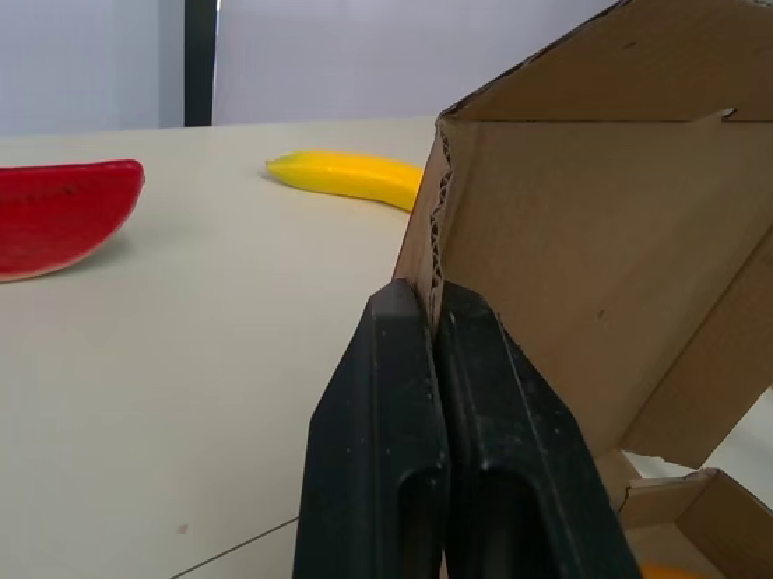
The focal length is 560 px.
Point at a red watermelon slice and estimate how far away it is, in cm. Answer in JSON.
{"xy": [18, 216], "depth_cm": 28.8}
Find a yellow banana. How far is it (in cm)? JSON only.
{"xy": [343, 174], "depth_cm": 45.7}
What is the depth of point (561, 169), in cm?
12.5
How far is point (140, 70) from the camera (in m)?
0.64
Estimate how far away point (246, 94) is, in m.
0.75
